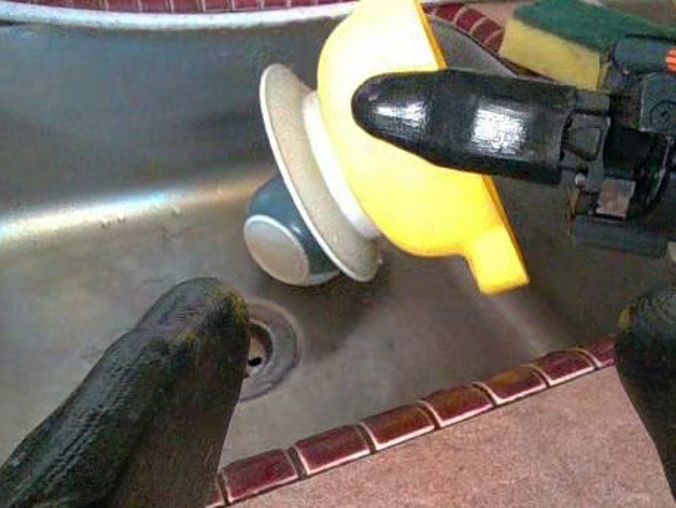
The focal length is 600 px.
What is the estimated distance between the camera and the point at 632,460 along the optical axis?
6.52 inches

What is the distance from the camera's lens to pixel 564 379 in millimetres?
186

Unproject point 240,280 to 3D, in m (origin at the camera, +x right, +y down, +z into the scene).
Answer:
(-0.069, 0.020, 0.433)

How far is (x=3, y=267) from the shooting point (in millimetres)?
411

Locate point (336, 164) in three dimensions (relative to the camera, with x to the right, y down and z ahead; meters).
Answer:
(0.000, -0.034, 0.225)

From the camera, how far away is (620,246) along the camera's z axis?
0.546ft

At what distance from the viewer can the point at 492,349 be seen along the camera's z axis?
395 mm

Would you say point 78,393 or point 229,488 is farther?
point 229,488

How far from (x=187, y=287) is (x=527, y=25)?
316 millimetres

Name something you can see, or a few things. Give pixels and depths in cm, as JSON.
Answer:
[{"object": "white dish", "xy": [302, 170], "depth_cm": 22.4}]

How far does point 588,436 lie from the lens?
0.171 m

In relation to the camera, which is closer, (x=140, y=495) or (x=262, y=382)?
(x=140, y=495)

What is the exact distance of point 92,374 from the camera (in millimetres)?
74

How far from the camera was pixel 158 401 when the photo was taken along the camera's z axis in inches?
2.78

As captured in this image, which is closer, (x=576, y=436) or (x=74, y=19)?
(x=576, y=436)

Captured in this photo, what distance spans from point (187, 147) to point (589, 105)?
0.345 metres

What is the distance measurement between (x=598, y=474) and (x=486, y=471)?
1.32 inches

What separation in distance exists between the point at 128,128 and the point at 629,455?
0.374m
